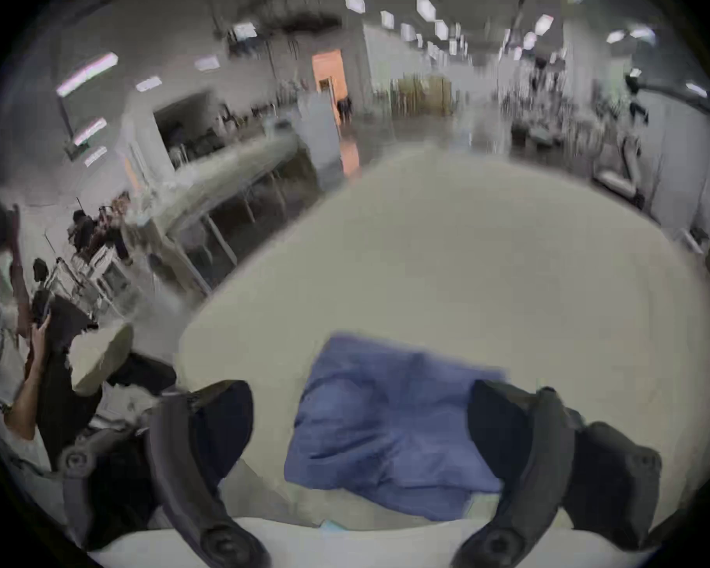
What depth would a depth sensor at the camera report for the spot at [530, 281]? 30.3 cm
Depth to the spot at [508, 150], please. 258.9 cm
Work out how far the spot at [426, 238] is from the camera's viewpoint. 42.5 cm
